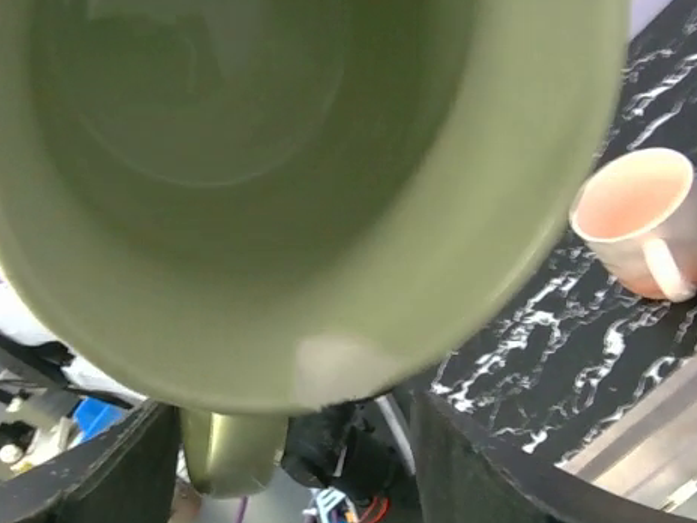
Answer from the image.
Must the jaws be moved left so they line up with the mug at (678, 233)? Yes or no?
No
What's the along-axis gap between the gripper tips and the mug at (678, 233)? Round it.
9 in forward.
